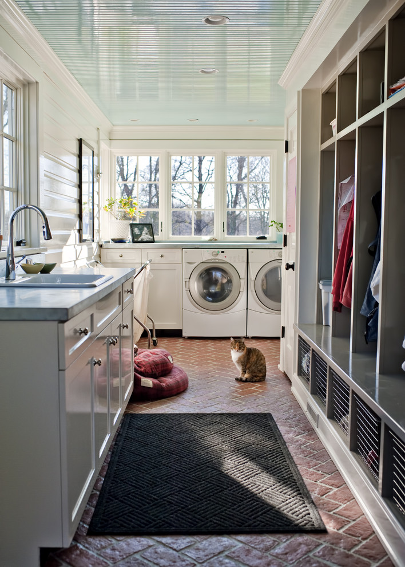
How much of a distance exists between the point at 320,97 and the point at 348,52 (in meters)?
0.75

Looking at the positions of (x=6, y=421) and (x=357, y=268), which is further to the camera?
(x=357, y=268)

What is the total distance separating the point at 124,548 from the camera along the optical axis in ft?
6.16

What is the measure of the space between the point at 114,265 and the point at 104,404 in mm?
3541

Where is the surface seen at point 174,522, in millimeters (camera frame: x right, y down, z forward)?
(-112, 962, 2045)

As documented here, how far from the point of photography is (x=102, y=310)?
2279 mm

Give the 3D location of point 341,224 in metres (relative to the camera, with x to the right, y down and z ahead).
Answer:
(0.87, -0.37, 3.19)

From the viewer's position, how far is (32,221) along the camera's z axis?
11.7ft

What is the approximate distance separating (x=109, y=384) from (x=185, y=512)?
0.71 m

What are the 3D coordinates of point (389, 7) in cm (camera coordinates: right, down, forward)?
(83, -122, 225)

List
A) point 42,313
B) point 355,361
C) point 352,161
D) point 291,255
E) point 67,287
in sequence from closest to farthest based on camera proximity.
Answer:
point 42,313 < point 67,287 < point 355,361 < point 352,161 < point 291,255

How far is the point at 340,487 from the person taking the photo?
233 cm

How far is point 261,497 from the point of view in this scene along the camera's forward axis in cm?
224

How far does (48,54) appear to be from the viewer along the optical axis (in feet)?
11.8

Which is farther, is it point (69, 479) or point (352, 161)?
point (352, 161)

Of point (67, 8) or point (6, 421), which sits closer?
point (6, 421)

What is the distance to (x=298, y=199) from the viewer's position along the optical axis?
3.69 meters

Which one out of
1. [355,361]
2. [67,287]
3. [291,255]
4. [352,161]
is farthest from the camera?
[291,255]

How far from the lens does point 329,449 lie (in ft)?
8.80

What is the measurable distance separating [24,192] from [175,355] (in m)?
2.22

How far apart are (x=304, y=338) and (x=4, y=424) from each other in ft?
7.19

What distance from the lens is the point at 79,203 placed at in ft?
16.1

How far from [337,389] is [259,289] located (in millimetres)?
3055
